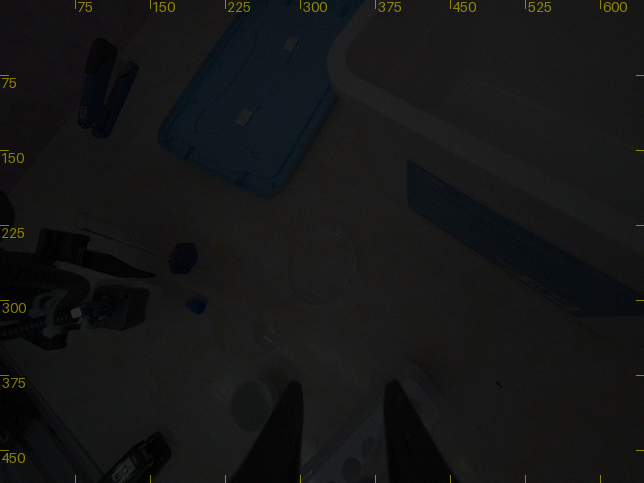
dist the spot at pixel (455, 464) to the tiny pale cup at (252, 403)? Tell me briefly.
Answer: Around 0.20 m.
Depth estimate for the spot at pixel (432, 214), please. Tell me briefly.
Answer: About 0.26 m.
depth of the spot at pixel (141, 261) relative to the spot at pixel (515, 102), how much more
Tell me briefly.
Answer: by 0.09 m
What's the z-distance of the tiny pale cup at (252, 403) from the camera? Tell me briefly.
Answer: 0.29 m.
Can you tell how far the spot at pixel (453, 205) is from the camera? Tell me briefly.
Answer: 0.21 m from the camera.
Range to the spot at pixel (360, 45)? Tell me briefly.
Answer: That's 0.19 m.
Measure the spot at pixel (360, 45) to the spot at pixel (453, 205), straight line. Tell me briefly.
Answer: Best guess: 0.13 m.
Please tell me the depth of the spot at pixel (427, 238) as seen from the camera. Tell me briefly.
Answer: Somewhere near 0.30 m.
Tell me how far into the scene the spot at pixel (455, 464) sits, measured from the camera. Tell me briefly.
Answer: I'd say 0.24 m.
